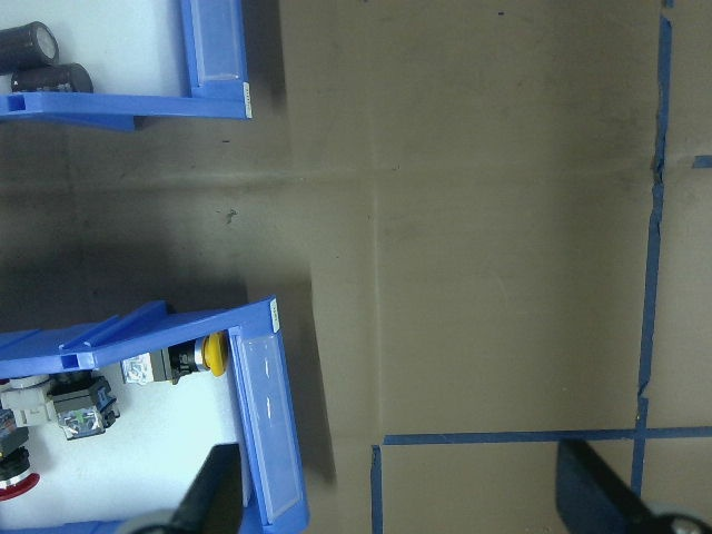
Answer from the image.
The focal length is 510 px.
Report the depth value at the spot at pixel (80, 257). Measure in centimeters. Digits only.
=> 44.6
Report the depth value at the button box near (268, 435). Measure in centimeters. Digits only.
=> 39.9
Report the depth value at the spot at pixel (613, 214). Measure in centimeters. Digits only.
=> 42.7
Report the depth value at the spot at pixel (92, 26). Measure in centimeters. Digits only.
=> 40.6
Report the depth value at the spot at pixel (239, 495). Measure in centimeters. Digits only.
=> 14.4
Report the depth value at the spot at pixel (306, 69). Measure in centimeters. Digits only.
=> 41.3
